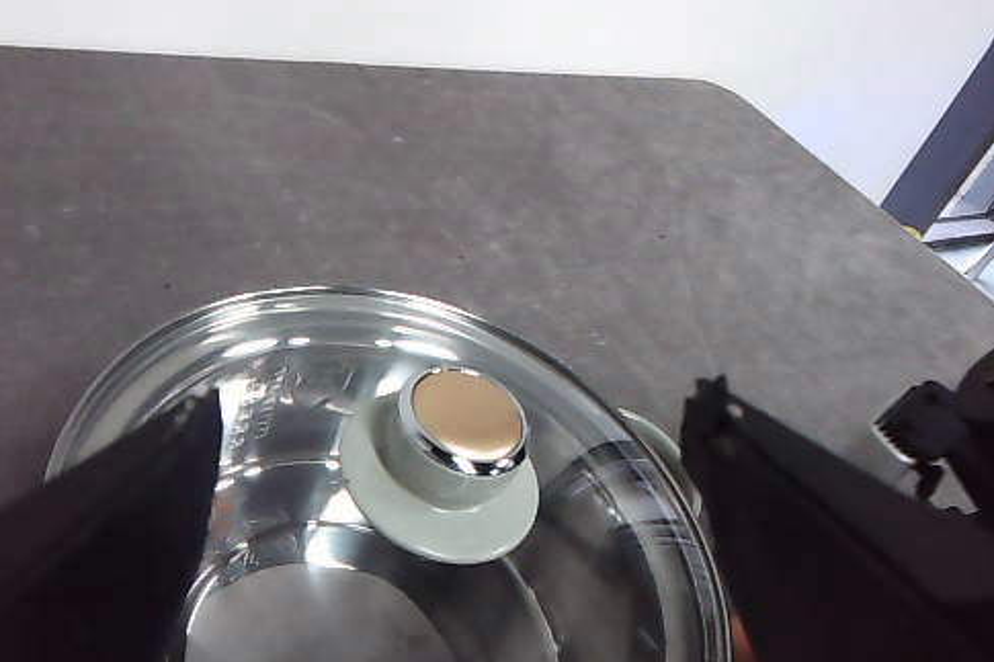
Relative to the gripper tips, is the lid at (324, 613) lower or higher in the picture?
lower

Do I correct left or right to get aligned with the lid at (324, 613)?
left

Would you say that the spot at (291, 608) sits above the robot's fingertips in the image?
nope

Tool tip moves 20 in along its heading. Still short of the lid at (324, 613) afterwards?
nope

